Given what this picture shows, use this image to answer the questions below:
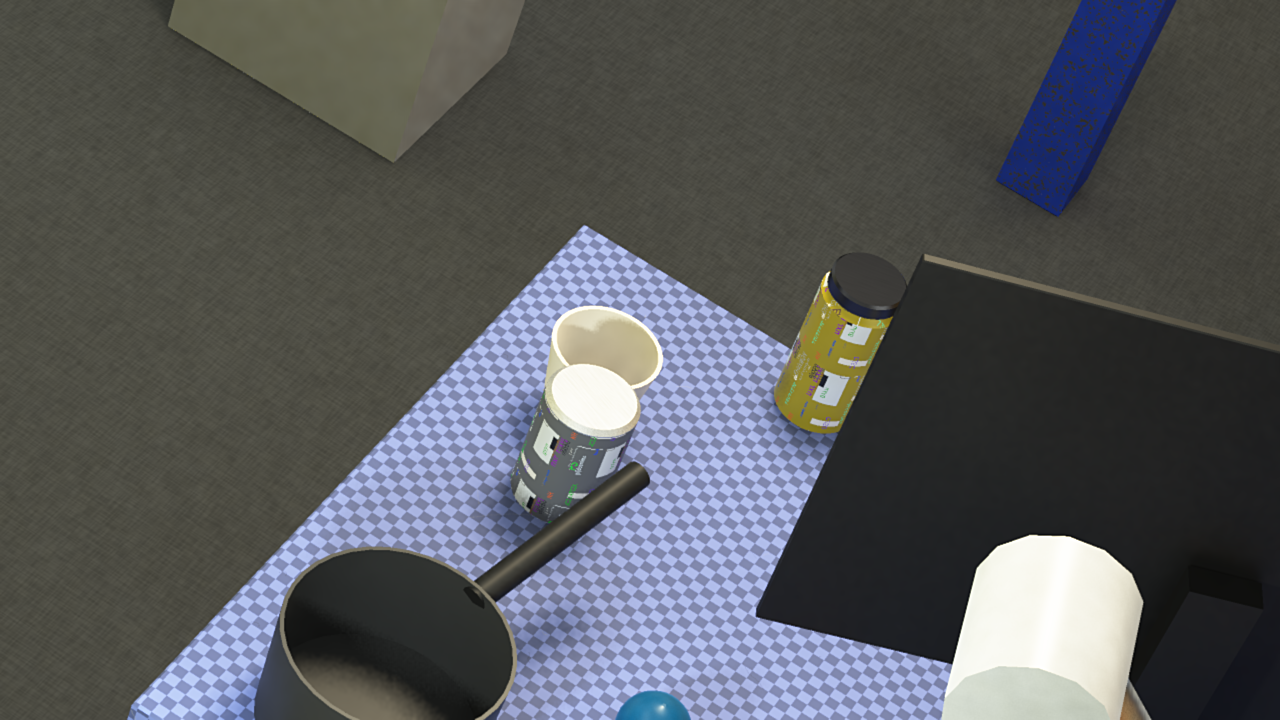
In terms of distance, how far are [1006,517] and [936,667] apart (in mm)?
306

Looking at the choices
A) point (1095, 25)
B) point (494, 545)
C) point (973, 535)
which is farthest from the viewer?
point (1095, 25)

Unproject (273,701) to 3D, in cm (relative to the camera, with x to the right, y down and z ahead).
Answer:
(-25.4, 23.7, 275.4)

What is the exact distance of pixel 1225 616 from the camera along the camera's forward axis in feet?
9.061

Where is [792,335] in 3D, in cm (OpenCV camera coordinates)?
(16.6, -2.7, 432.7)

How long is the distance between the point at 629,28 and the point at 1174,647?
77.07 inches

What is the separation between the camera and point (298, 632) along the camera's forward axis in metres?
2.837

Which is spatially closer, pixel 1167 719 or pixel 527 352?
pixel 1167 719

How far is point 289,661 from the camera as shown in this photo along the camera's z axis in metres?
2.718

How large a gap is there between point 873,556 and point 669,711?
0.628 feet

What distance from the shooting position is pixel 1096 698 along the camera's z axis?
2424 millimetres

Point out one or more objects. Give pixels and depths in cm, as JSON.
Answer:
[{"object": "pot", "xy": [411, 627], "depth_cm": 286.6}, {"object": "can", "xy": [574, 439], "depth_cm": 294.2}]

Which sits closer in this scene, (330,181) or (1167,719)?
(1167,719)

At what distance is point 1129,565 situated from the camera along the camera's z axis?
2.770 m

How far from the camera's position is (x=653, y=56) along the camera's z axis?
4.591 m

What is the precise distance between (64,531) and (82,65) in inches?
26.59

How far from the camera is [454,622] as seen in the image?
9.331ft

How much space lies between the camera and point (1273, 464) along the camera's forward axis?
269.3 cm
